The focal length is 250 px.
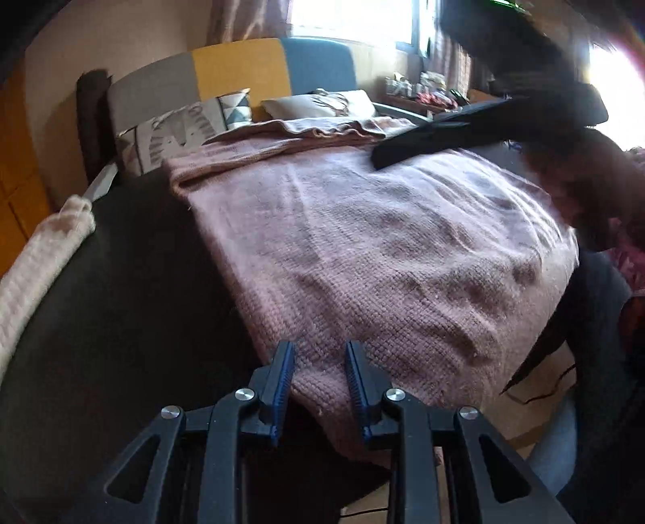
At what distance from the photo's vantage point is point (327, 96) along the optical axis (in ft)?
2.725

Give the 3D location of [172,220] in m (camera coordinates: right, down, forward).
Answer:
(-0.165, -0.070, 0.242)

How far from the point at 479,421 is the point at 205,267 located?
0.660ft

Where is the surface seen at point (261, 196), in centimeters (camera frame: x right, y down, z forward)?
(-5.4, -8.2, 22.4)

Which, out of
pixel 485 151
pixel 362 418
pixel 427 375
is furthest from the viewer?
pixel 485 151

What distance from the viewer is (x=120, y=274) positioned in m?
0.187

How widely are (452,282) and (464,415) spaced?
103 millimetres

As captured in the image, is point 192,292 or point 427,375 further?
point 192,292

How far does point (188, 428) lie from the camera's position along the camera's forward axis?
6.2cm

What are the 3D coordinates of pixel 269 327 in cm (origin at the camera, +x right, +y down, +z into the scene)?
(-2.5, 2.4, 12.6)

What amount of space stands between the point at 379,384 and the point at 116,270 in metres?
0.255

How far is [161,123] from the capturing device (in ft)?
1.963

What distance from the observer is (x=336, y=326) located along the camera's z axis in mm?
129

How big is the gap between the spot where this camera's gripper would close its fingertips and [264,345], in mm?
29

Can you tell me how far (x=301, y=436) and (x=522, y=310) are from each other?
172mm

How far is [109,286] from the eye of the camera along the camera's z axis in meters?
0.176

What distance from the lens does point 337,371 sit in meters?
0.112

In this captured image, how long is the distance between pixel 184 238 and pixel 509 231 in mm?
325

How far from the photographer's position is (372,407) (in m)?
0.072

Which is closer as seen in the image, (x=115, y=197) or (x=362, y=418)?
(x=362, y=418)

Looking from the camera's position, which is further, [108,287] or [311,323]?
[108,287]

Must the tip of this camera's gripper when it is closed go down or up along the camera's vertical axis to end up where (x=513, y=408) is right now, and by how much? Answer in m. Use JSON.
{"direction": "down", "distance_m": 0.310}

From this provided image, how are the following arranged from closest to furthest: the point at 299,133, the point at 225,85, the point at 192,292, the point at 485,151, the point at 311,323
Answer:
the point at 311,323 → the point at 192,292 → the point at 299,133 → the point at 485,151 → the point at 225,85

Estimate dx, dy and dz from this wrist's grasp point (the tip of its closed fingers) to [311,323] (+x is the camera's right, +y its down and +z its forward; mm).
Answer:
(-3, -13, 0)

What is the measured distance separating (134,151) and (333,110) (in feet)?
2.488

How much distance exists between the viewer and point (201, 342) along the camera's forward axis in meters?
0.143

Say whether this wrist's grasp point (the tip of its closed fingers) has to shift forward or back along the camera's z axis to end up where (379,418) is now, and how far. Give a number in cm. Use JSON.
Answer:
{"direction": "back", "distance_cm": 6.0}
